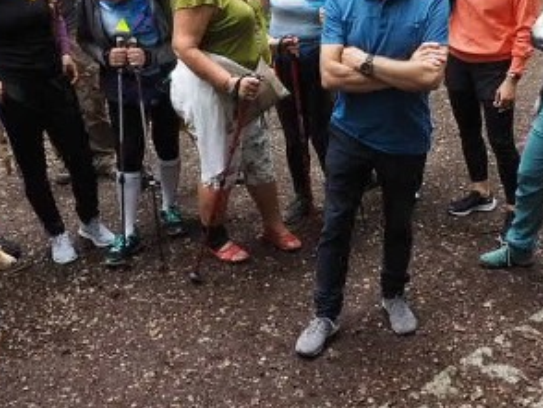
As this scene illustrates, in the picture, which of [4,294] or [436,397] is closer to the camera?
[436,397]

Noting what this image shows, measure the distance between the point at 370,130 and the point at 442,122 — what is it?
12.7 ft

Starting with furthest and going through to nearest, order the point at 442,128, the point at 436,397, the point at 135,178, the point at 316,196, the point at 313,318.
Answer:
the point at 442,128 > the point at 316,196 > the point at 135,178 > the point at 313,318 > the point at 436,397

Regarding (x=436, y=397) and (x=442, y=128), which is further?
(x=442, y=128)

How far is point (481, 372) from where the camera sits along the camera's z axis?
3.47 meters

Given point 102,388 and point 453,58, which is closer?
point 102,388

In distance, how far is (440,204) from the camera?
5.23 m

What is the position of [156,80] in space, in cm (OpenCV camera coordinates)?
(-76, -83, 459)

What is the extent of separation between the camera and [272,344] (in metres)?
3.86

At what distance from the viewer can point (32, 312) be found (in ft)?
14.4

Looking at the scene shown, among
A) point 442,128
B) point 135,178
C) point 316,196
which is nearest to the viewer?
point 135,178

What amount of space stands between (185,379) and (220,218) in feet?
4.10

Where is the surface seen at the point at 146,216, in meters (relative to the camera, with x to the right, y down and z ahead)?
(-0.96, 0.10, 5.40)

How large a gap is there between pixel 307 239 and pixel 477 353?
1.69 metres

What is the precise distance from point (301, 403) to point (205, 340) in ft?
2.58

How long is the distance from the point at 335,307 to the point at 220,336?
717 millimetres

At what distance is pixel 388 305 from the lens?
387cm

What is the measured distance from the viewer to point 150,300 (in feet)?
14.4

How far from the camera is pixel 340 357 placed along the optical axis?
3.69m

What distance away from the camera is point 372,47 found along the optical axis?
330cm

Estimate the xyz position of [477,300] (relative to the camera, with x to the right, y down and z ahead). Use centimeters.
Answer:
(125, 58, 404)

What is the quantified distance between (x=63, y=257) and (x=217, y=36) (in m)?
1.91

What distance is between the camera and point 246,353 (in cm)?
381
